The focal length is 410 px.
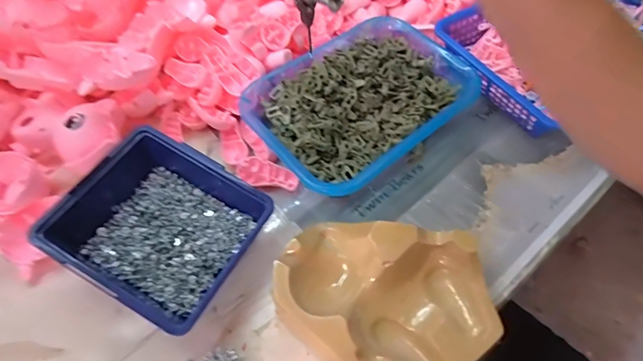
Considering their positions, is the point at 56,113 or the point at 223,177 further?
the point at 56,113

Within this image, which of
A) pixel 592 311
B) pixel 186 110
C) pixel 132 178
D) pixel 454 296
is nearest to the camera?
pixel 454 296

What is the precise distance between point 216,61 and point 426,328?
0.371 m

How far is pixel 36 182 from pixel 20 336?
144mm

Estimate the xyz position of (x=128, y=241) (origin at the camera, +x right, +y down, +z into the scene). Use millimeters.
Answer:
(-188, 59, 406)

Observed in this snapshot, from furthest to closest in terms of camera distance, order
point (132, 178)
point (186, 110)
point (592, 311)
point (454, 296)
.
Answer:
point (592, 311)
point (186, 110)
point (132, 178)
point (454, 296)

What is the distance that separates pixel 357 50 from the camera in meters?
0.492

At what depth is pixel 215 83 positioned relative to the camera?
477 mm

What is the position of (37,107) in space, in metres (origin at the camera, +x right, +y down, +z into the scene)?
(-0.319, -0.084, 0.467)

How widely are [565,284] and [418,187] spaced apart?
2.958 ft

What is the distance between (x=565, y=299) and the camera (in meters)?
1.085

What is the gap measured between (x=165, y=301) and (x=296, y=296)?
0.124 metres

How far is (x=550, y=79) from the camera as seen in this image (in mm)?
219

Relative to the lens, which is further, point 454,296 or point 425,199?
point 425,199

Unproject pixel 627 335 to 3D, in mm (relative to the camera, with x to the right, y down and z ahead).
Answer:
(776, 392, 1013)

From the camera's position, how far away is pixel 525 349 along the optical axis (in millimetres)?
532

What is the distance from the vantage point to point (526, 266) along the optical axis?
0.413 m

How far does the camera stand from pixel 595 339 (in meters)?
1.018

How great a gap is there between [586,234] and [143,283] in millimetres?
1205

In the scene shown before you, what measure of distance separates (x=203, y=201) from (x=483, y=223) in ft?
0.990

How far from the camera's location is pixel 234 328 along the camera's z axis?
1.272ft

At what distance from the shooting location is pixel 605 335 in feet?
3.362

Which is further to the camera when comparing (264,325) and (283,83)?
(283,83)
